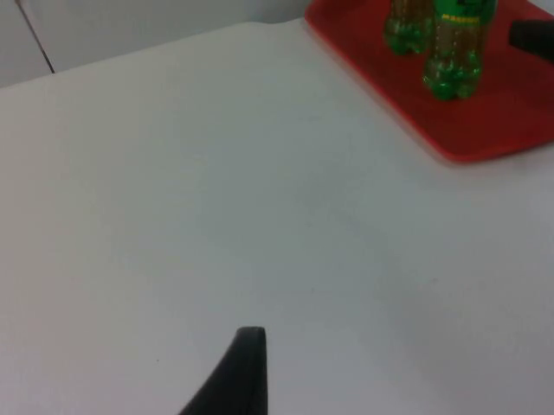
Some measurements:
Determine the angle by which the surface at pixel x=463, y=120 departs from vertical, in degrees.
90
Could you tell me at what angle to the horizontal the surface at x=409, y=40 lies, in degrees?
87
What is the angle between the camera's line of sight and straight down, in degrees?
41
